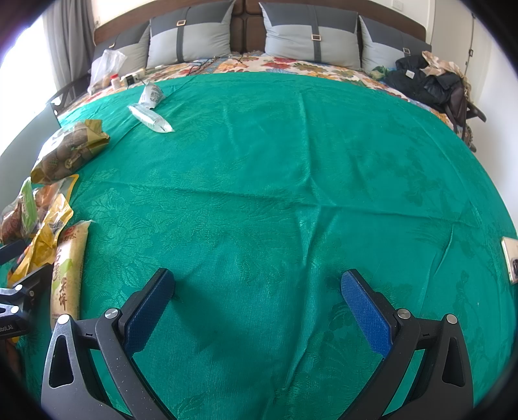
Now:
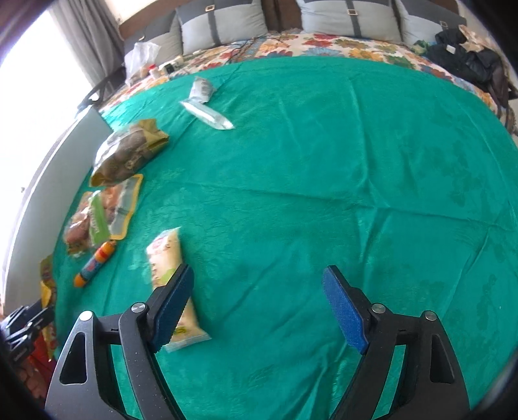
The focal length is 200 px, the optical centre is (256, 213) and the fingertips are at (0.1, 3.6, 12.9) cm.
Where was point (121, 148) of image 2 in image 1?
[63, 144]
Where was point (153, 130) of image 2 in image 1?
[98, 131]
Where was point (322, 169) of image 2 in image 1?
[259, 168]
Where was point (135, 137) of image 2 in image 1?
[78, 134]
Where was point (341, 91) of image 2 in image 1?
[288, 101]
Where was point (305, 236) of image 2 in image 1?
[235, 238]
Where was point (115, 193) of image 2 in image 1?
[50, 192]
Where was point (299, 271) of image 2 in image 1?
[227, 277]
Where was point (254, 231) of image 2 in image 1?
[177, 232]
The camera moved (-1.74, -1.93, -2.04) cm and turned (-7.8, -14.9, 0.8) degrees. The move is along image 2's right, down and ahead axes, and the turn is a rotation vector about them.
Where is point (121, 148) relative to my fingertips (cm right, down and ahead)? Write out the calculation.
In image 1: (63, 144)
Lens distortion: too large to triangulate
Depth: about 21.6 cm
Right of the camera: about -18.4 cm
Down from the camera: about -8.8 cm
Offset = (right, down, depth) - fingertips = (-18.4, -8.8, 21.6) - (0.1, 3.6, 12.9) = (-18.5, -12.4, 8.7) cm
Is that point where the fingertips would close? no
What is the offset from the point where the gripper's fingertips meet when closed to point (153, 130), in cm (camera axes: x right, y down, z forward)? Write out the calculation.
In image 1: (98, 131)
Lens distortion: too large to triangulate
Depth: about 25.0 cm
Right of the camera: about -15.2 cm
Down from the camera: about -12.4 cm
Offset = (right, down, depth) - fingertips = (-15.2, -12.4, 25.0) - (0.1, 3.6, 12.9) = (-15.3, -16.0, 12.1) cm
Is that point where the fingertips would close? no
